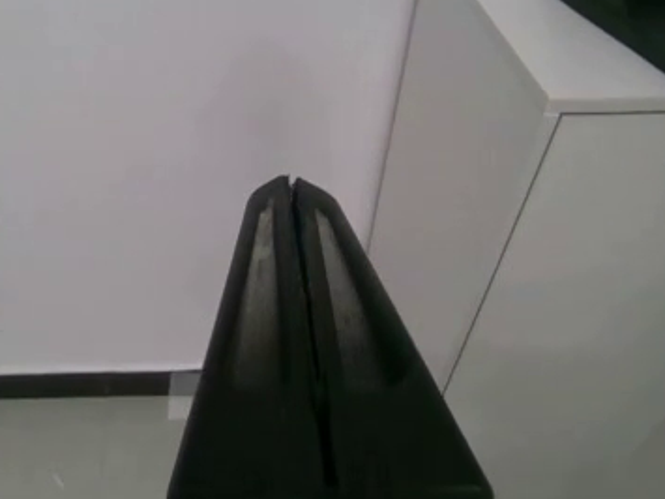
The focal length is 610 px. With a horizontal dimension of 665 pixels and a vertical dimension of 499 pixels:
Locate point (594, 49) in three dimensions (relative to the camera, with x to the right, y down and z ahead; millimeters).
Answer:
(174, -135, 438)

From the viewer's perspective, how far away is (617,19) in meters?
0.45

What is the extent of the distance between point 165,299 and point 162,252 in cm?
10.8

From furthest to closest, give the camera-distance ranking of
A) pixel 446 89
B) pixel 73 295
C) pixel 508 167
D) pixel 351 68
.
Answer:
1. pixel 73 295
2. pixel 351 68
3. pixel 446 89
4. pixel 508 167

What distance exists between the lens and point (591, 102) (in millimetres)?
394

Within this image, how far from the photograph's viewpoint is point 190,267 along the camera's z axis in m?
0.88

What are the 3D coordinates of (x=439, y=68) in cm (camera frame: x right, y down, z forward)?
(9.6, -16.8, 58.5)

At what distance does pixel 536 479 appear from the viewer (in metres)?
0.83

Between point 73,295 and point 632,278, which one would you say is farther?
point 73,295

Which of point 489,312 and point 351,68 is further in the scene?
point 351,68

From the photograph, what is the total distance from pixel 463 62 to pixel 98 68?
1.244 ft

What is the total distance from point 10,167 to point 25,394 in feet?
1.72

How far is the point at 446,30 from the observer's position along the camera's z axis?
0.56 m

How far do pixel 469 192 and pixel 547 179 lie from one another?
10.8 centimetres

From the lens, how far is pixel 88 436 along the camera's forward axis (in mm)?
1036

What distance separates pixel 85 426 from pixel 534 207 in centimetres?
89.9

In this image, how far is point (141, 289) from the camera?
904 millimetres

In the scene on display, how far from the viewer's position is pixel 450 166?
0.57 metres

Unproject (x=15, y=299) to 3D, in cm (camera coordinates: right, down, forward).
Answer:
(-48.2, 7.7, 88.3)

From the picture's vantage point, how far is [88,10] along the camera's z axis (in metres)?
0.59

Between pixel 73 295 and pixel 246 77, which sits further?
pixel 73 295

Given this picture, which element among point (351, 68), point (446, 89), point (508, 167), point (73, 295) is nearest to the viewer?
point (508, 167)

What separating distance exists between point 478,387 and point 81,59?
52.4cm
